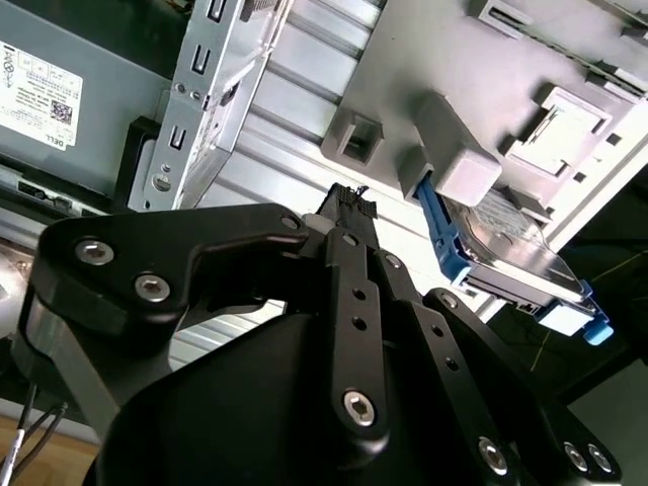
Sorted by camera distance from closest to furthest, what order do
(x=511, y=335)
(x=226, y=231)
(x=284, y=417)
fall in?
(x=284, y=417), (x=226, y=231), (x=511, y=335)

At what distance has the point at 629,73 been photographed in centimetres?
28.8

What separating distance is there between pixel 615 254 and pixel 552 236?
3.827 feet

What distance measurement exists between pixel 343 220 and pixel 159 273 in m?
0.082

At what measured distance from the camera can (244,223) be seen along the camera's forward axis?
0.103 m

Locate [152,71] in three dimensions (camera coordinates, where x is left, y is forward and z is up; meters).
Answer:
(0.079, 0.185, 0.079)

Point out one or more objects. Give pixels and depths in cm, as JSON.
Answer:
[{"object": "raised grey block", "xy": [461, 167], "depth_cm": 21.4}]

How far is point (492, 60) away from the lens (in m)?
0.310

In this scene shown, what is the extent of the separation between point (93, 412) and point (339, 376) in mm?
41

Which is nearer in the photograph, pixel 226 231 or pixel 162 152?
pixel 226 231

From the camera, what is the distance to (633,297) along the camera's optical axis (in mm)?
1397

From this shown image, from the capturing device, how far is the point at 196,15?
15.7cm

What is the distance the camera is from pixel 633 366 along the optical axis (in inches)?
58.89

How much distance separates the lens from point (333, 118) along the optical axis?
13.62 inches

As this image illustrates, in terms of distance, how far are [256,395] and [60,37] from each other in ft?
0.639

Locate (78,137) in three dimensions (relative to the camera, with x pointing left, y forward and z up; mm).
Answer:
(125, 204, 53)

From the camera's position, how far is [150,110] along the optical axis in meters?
0.194

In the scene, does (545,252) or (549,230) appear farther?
(549,230)
